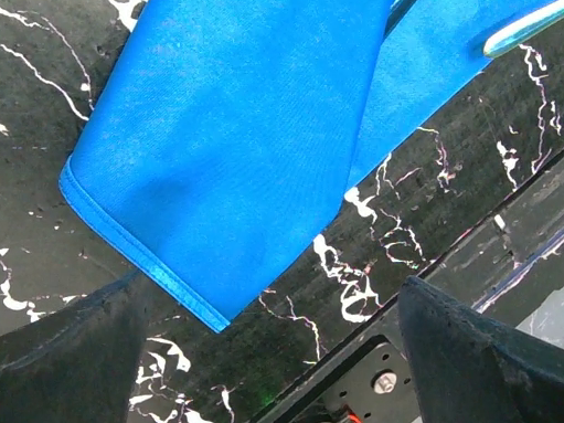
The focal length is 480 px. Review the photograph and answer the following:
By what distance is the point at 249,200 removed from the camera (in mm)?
223

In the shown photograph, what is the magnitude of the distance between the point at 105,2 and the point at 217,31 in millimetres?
46

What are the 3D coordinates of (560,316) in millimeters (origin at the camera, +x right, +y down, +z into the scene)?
(245, 92, 416)

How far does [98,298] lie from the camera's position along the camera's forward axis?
0.378ft

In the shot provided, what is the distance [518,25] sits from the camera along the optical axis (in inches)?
9.62

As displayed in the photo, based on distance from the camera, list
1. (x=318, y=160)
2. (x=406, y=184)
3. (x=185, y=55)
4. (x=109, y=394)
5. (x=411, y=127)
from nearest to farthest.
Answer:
1. (x=109, y=394)
2. (x=185, y=55)
3. (x=318, y=160)
4. (x=411, y=127)
5. (x=406, y=184)

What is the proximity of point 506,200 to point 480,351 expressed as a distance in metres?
0.268

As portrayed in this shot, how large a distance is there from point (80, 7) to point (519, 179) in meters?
0.280

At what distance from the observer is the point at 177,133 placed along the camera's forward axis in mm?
195

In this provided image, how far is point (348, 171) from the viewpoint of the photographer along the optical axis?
0.237 m

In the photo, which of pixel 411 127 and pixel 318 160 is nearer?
pixel 318 160

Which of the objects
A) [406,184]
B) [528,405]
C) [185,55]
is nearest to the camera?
[528,405]

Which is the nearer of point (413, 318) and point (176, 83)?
point (413, 318)

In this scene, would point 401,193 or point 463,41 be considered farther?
point 401,193

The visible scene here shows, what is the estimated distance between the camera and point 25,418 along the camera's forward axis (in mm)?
76

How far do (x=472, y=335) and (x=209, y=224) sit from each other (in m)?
0.143

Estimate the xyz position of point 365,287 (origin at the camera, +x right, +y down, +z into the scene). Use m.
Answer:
(0.054, 0.049, 0.309)

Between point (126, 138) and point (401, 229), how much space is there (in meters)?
0.179

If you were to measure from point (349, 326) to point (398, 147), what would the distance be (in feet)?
0.407

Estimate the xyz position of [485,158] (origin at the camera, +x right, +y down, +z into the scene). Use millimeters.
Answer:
(127, -33, 300)

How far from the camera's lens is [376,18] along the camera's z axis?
0.667 feet

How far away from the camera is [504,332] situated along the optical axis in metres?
0.096

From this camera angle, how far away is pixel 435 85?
24.5 centimetres
